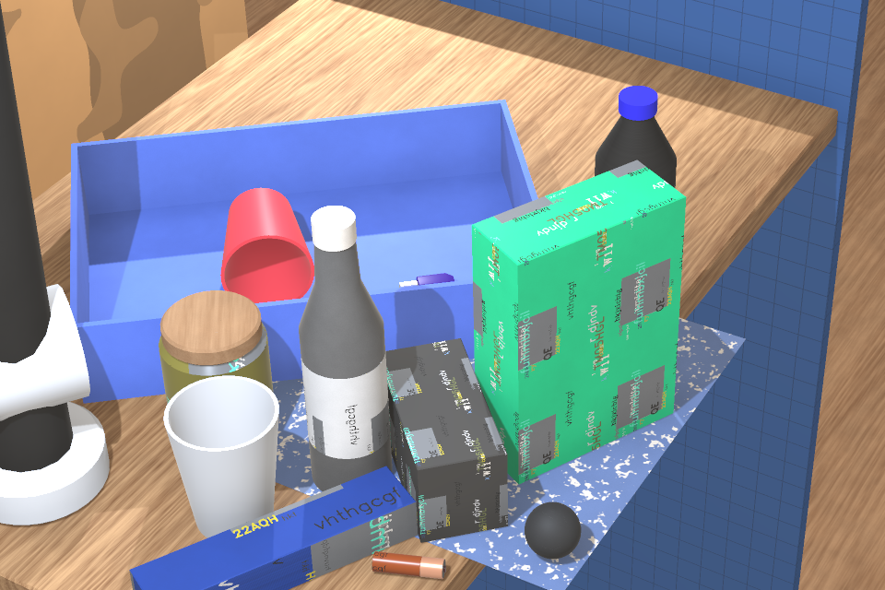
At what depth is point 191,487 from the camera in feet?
4.481

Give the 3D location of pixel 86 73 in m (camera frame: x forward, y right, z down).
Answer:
(1.993, -0.364, -0.227)

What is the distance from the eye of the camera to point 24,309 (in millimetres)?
1318

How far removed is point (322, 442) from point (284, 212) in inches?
10.70

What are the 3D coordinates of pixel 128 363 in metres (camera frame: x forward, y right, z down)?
(1.506, -0.242, 0.053)

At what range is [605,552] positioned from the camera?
235.2cm

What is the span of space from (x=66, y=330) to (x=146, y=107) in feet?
2.550

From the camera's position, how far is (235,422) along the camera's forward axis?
1.406 metres

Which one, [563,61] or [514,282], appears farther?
[563,61]

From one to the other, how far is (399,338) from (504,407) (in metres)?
0.152

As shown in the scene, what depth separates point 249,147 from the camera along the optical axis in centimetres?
170.4

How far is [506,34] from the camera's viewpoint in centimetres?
195.9

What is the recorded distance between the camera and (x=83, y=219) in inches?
65.19

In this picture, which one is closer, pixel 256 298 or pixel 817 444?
pixel 256 298

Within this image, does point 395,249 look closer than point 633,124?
No

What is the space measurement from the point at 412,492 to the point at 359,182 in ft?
1.418

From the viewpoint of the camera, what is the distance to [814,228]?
192.1cm
